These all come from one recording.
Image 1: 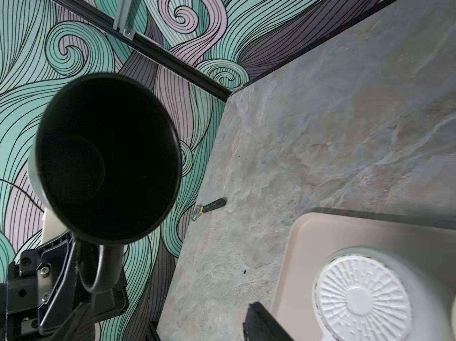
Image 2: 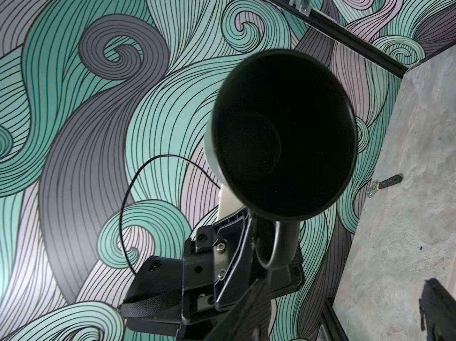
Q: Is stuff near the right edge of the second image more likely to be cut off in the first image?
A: No.
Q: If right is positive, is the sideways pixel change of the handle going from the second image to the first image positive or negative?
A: Negative.
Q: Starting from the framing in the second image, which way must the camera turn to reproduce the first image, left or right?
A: Right.
